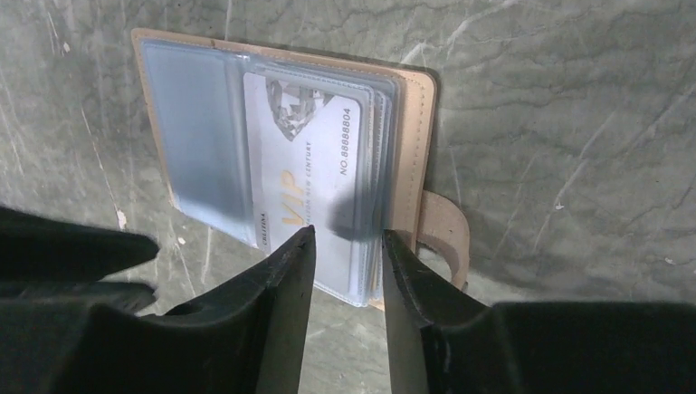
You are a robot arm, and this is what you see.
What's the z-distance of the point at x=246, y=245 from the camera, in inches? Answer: 8.8 inches.
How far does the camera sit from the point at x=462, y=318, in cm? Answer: 6.9 centimeters.
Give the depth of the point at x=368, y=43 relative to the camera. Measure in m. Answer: 0.130 meters.
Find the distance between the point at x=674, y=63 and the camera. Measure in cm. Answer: 8.7 centimeters.
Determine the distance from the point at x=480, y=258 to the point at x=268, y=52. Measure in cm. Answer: 11.2 centimeters.
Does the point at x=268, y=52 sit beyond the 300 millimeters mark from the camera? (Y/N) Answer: N.
